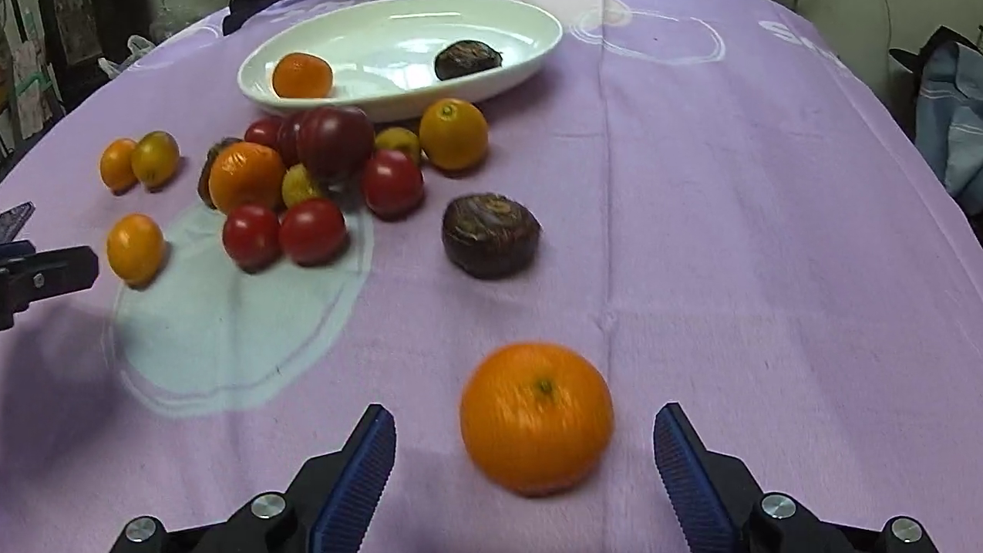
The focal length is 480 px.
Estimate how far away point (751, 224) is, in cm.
22.1
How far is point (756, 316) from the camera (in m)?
0.182
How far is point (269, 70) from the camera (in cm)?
32.2
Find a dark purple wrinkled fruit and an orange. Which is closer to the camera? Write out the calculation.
Dark purple wrinkled fruit: pixel (491, 236), depth ≈ 18.8 cm
Orange: pixel (533, 406), depth ≈ 12.4 cm
Compare the depths: 12.4 < 18.8
Answer: orange
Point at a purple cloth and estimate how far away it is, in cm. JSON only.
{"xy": [752, 254], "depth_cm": 20.7}
